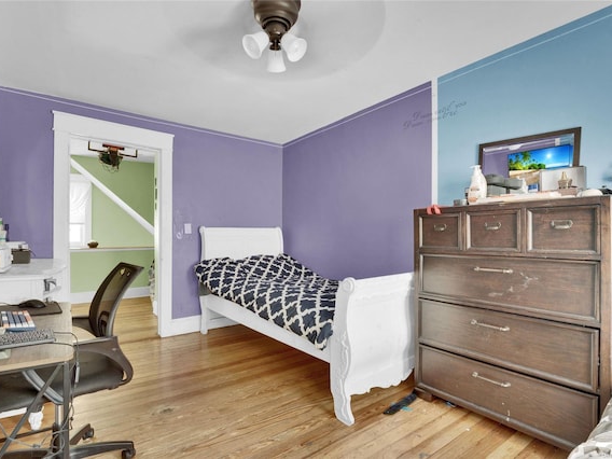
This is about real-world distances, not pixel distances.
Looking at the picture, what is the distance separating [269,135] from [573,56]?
2932 mm

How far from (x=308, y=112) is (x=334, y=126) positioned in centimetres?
42

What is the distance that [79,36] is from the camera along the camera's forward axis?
2.08m

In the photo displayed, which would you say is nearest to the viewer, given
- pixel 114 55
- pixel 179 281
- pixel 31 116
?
pixel 114 55

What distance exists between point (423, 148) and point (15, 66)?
3.23 metres

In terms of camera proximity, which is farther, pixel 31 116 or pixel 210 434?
pixel 31 116

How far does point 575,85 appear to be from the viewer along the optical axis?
2050mm

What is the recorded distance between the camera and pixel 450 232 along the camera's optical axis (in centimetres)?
215

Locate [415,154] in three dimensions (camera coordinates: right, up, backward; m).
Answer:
(0.93, 0.64, -2.91)

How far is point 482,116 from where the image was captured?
2481 millimetres

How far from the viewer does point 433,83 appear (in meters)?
2.74

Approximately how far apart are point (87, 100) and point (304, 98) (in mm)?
2033

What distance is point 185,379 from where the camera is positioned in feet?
8.51

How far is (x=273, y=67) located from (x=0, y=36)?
1.74 meters

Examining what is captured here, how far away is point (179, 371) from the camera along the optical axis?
2.75 metres

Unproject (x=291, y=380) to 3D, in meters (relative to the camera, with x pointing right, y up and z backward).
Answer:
(-0.12, -1.17, -2.60)

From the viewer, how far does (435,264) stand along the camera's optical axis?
7.33 ft

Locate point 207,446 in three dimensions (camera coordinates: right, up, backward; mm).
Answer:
(-533, -1169, -1791)

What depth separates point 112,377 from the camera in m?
1.58

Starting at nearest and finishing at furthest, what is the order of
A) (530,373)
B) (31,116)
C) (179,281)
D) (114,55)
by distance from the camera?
1. (530,373)
2. (114,55)
3. (31,116)
4. (179,281)

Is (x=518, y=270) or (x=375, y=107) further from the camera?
(x=375, y=107)

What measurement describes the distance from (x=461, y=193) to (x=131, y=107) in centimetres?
310

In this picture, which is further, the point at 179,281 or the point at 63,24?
the point at 179,281
